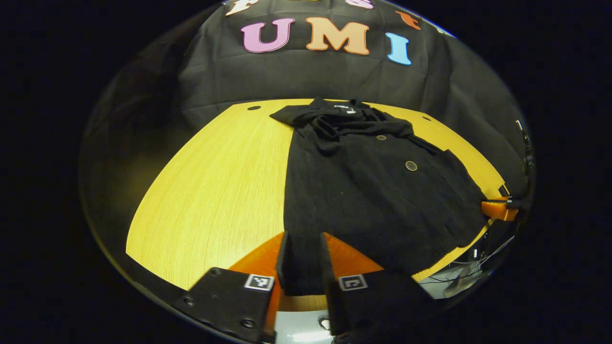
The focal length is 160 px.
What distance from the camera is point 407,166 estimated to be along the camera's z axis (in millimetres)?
213

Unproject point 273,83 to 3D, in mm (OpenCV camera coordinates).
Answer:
(-167, -543, 654)

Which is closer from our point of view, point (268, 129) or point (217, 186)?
point (217, 186)

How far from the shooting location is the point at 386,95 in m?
0.681

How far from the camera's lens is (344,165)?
0.723 feet

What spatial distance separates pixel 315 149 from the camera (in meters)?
0.257

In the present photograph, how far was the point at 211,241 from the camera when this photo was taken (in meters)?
0.129

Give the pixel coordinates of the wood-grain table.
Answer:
[215, 181]

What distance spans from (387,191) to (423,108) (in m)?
0.885

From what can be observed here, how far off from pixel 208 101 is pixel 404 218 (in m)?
1.017

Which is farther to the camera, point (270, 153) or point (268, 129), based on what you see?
point (268, 129)

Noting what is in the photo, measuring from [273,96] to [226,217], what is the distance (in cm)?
77.4

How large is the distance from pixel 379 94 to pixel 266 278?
3.220ft

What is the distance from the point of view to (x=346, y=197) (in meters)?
0.180

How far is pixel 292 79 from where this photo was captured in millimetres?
646

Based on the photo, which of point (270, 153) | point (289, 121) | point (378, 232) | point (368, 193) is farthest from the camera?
point (289, 121)

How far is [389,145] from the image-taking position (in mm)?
267

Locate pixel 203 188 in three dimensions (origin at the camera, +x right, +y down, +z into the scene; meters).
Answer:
(-0.152, 0.024, 0.189)
